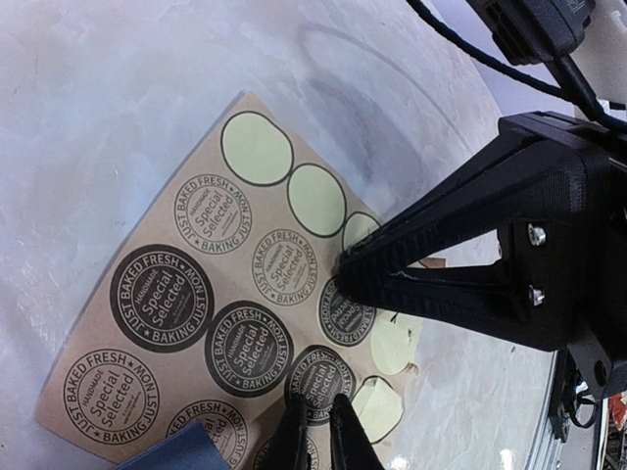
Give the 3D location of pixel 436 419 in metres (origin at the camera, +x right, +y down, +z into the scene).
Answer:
(0.056, 0.084, 0.137)

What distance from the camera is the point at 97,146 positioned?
0.079 m

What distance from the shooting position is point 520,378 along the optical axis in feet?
0.681

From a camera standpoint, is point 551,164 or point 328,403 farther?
point 328,403

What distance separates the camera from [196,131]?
10.0cm

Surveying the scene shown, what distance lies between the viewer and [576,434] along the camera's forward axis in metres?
0.304

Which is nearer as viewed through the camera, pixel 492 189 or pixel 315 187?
pixel 492 189

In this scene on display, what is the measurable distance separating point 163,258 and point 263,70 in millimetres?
84

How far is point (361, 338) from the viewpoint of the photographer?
0.118 meters

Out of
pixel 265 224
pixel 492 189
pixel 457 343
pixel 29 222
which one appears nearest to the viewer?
pixel 29 222

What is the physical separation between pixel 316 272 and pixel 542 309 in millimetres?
74

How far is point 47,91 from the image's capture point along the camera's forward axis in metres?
0.071

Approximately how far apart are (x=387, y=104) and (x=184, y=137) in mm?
118

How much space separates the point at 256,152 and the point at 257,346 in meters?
0.062

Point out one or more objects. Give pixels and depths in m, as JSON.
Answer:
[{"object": "dark sticker", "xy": [337, 376], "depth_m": 0.108}]

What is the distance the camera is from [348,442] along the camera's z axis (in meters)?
0.068

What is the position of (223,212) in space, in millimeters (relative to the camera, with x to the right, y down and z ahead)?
(-26, -7, 98)

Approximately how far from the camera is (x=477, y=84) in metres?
0.314
